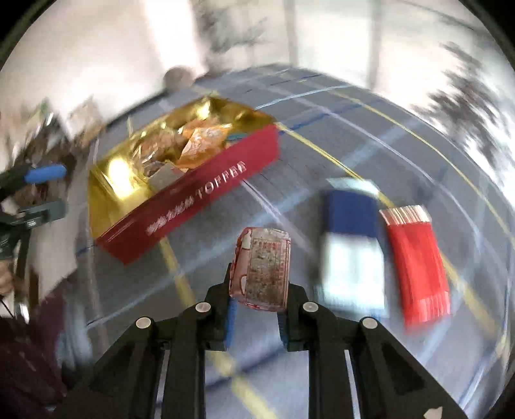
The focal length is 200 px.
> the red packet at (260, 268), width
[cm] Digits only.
2.4
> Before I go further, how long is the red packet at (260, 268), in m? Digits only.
0.035
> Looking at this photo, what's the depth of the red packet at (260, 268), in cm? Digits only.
7.9
